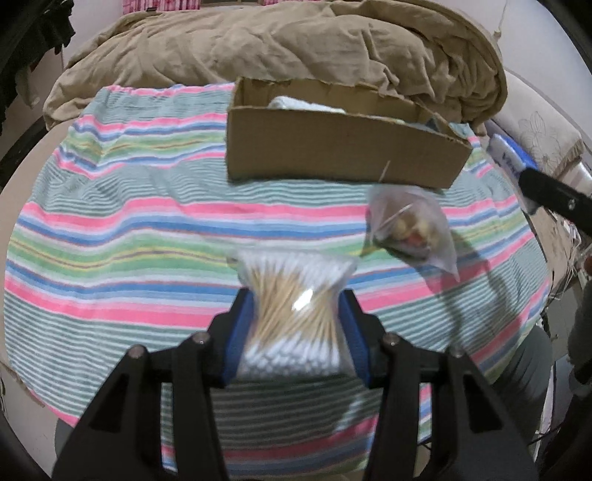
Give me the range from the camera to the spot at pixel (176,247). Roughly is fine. I'd say 5 inches.
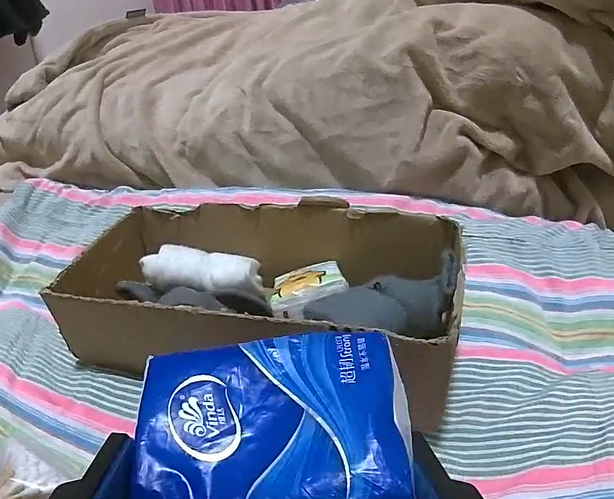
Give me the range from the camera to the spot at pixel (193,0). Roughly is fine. I'd say 100 inches.
